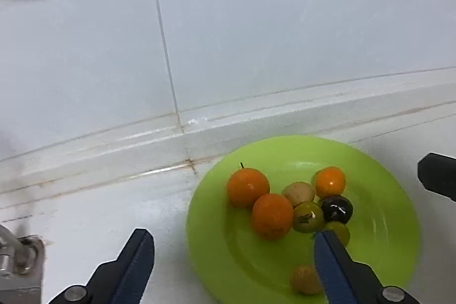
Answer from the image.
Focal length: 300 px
The span of the little orange fruit seen at (271, 212) from edge to edge is 3 cm.
Taking depth into account, the green plate seen at (244, 270) and the little orange fruit seen at (271, 212) are 5 cm apart.
